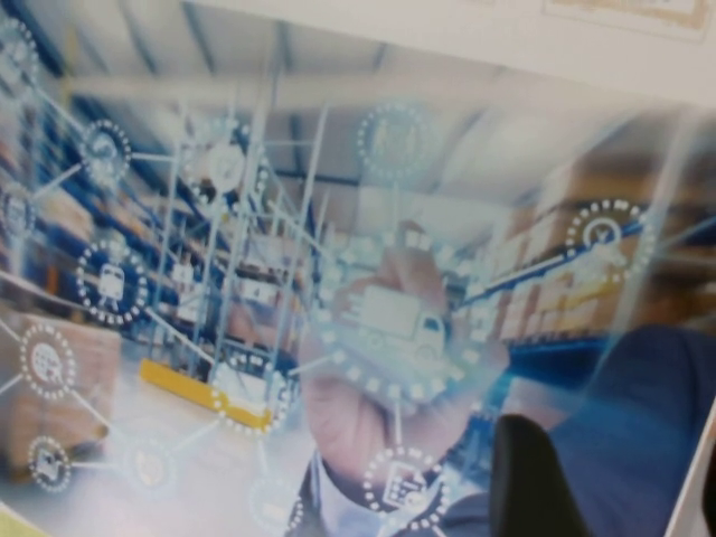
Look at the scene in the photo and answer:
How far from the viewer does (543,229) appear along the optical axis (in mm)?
129

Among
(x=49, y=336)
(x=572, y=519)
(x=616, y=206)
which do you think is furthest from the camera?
(x=49, y=336)

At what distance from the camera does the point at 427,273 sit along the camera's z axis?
13.8 centimetres

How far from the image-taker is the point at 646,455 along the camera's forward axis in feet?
0.42

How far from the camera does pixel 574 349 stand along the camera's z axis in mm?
130

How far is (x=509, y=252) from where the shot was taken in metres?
0.13

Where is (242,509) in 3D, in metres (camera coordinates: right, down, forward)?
(-0.027, 0.053, 0.160)

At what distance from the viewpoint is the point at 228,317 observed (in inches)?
6.05

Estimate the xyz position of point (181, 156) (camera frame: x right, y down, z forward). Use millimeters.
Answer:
(-39, -29, 151)

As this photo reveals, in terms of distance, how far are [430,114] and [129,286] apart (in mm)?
81

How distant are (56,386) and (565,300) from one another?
125mm

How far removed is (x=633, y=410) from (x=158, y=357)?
0.342ft

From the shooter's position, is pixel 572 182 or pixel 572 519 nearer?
pixel 572 519

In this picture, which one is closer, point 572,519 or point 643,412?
point 572,519

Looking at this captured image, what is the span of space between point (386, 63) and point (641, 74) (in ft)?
0.15

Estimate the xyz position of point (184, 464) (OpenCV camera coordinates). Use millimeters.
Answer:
(-41, 43, 164)

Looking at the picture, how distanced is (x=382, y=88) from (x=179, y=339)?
0.07 m

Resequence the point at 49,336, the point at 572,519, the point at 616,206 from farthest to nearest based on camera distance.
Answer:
1. the point at 49,336
2. the point at 616,206
3. the point at 572,519

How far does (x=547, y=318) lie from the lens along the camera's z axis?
131 mm

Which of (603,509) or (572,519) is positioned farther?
(603,509)

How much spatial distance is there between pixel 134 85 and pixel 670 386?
127mm

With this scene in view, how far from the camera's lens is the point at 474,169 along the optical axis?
132 millimetres

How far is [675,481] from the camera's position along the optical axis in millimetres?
128
